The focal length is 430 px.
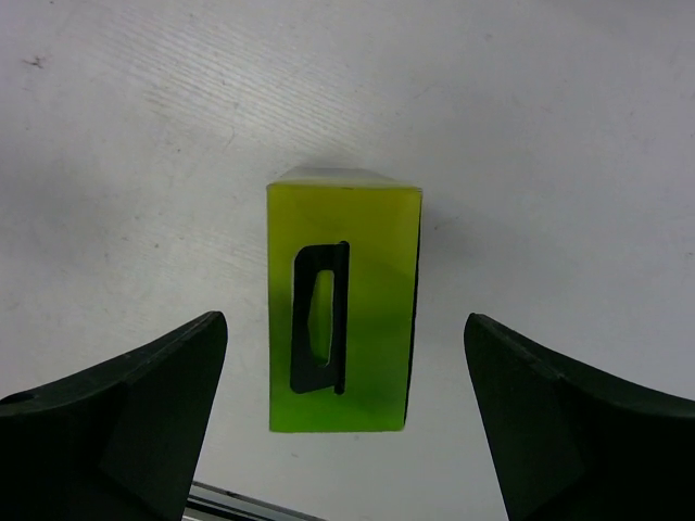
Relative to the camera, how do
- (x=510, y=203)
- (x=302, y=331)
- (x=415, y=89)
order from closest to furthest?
(x=302, y=331)
(x=415, y=89)
(x=510, y=203)

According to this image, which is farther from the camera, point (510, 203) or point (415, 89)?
point (510, 203)

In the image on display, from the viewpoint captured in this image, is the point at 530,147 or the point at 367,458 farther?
the point at 367,458

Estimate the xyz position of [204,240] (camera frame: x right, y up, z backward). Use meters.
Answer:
(-0.108, 0.014, -0.329)

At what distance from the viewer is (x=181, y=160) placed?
1.028 ft

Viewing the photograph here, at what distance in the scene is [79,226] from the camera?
32.0 cm

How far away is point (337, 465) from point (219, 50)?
0.35m

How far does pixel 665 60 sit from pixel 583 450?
1.196ft

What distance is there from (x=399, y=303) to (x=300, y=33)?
0.23 m

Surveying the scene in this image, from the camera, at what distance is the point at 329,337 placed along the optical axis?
0.511 feet

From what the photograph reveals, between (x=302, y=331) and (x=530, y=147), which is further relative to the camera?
(x=530, y=147)

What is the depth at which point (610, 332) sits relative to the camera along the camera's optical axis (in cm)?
37.0

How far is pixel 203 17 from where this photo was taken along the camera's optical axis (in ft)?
0.96

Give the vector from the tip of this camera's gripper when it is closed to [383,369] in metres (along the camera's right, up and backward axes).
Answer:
(0.018, -0.023, -0.013)

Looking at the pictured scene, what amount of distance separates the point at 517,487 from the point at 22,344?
385 millimetres

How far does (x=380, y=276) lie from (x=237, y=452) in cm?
29.7

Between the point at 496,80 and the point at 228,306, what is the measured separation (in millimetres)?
268

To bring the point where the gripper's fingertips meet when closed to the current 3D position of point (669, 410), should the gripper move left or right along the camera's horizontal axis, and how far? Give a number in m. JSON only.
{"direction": "right", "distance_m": 0.050}

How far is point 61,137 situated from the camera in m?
0.30

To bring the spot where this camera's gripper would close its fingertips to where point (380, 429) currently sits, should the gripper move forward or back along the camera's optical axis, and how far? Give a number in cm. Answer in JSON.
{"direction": "forward", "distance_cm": 1.9}

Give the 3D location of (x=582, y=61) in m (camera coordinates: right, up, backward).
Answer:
(0.176, 0.147, -0.314)

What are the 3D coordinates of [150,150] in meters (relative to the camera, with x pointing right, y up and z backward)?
(-0.142, 0.079, -0.310)

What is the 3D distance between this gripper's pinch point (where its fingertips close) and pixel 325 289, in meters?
0.009

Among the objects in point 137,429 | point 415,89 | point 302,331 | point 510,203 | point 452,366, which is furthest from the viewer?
point 452,366

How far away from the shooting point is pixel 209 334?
0.13 metres

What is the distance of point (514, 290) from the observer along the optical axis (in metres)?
0.35

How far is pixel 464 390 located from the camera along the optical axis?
1.230 feet
